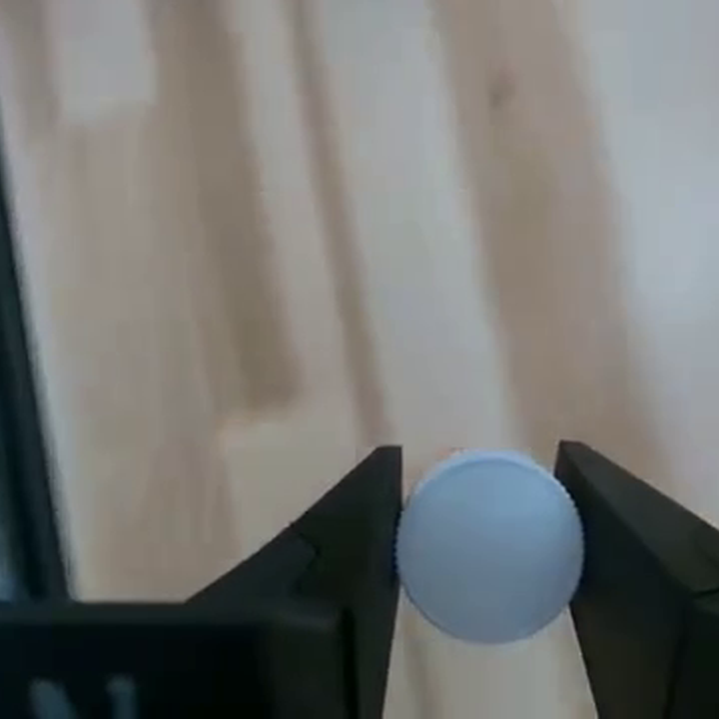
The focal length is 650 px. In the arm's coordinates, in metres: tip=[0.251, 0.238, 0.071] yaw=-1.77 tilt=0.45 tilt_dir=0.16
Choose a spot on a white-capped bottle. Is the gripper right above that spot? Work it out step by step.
White-capped bottle: at (488, 544)
Spot straight below the gripper: (470, 473)
Gap right in the image: about 0.003 m
Gap up in the image: about -0.006 m
Image right, in the arm's axes = (cos(yaw), sin(yaw)) = (cos(-1.77), sin(-1.77)) = (-0.198, -0.980)
Image up, in the arm's axes = (-sin(yaw), cos(yaw)) = (0.980, -0.198)
Move = gap right * image right + gap up * image up = 0.003 * (-0.198, -0.980) + (-0.006) * (0.980, -0.198) = (-0.006, -0.002) m
Goal = tip + move = (0.251, 0.238) + (-0.006, -0.002) = (0.245, 0.236) m
Length of the move = sqrt((-0.006)^2 + (-0.002)^2) = 0.006 m
Lined up (within 0.02 m)? 0.006 < 0.02, so yes
